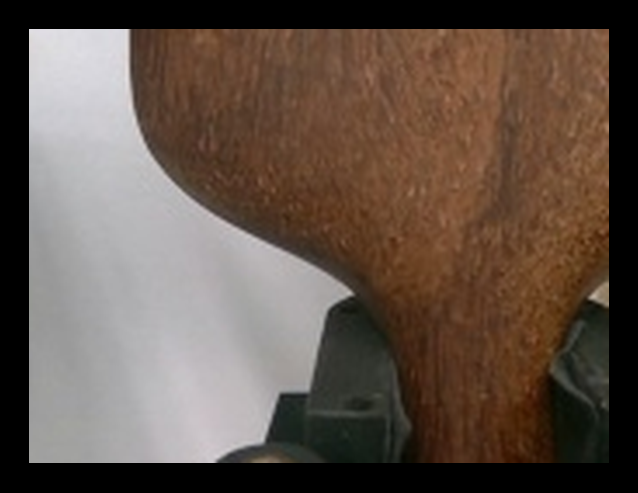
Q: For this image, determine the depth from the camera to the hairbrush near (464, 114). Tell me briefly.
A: About 0.090m.
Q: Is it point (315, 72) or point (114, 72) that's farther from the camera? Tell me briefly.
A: I'd go with point (114, 72).
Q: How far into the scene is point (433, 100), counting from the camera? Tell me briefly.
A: I'd say 0.091m.
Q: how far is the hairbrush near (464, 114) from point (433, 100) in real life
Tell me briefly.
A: It comes to 0.004m.
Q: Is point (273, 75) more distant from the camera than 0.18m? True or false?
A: false
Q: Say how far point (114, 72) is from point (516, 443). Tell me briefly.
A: 0.326m or so.
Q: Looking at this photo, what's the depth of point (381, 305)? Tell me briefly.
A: Point (381, 305) sits about 0.089m away.
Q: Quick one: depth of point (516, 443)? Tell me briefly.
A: The camera is 0.080m from point (516, 443).
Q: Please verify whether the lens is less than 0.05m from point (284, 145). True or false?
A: false
